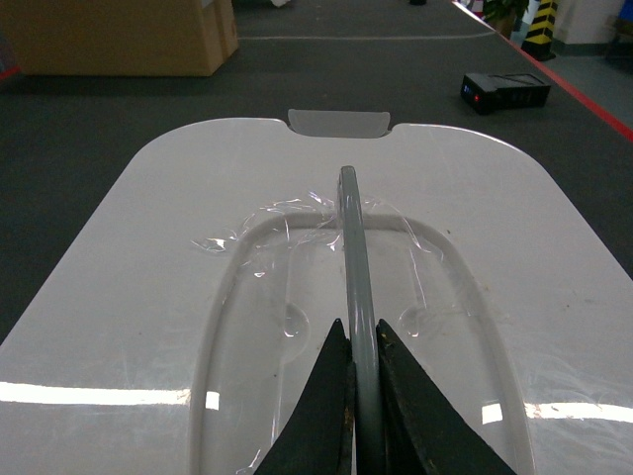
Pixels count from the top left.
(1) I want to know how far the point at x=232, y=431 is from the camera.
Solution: Approximately 113 millimetres.
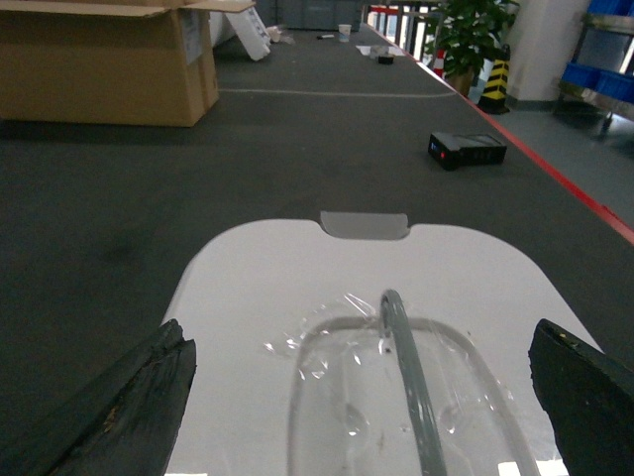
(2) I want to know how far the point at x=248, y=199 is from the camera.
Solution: Approximately 687 millimetres.
